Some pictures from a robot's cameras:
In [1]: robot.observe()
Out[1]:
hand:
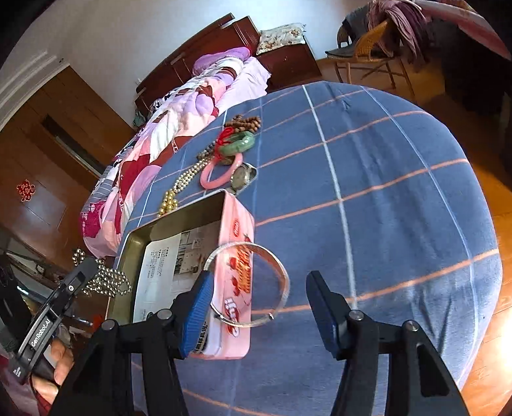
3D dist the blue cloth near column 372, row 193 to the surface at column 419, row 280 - 3.3 inches
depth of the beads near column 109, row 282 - 6.0 inches
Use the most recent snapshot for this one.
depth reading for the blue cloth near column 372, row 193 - 6.0 inches
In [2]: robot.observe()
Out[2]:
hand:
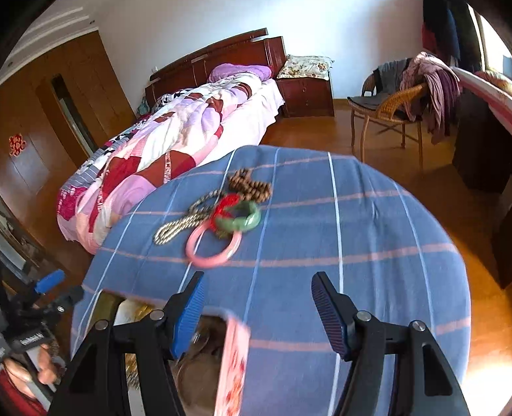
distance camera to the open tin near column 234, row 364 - 4.7 inches
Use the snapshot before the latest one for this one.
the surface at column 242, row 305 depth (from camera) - 5.7 inches
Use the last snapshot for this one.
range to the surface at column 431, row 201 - 32.1 inches
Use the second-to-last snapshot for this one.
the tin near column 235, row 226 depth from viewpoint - 6.8 inches
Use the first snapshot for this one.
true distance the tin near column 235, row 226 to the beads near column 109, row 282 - 5.6 inches
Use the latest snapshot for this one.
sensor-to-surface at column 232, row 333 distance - 5.1 inches
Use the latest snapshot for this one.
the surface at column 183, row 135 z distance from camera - 30.9 inches
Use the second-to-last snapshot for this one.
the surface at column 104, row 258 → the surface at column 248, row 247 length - 90.1 inches
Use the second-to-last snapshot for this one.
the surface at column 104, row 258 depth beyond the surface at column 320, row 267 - 61.2 inches
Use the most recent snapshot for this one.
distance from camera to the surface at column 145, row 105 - 96.2 inches
